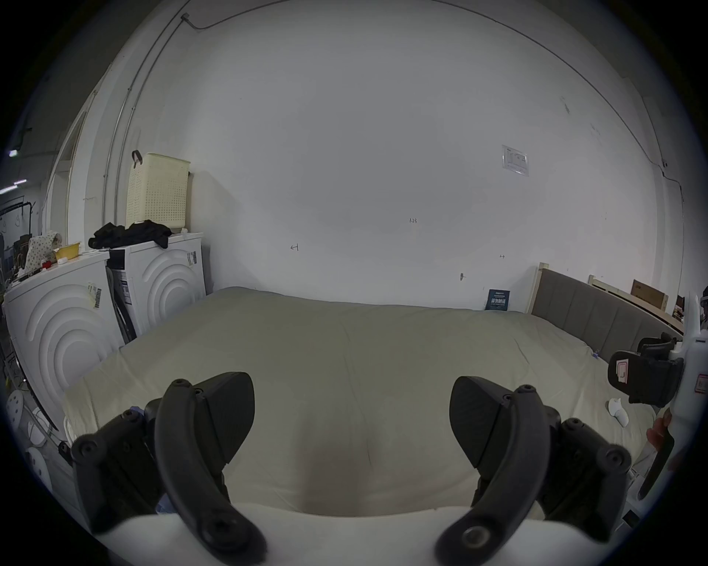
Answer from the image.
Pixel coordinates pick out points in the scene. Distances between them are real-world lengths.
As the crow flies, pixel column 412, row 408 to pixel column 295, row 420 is 28 cm.
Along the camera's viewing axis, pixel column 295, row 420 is 38 cm out.
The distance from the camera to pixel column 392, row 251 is 112 cm.
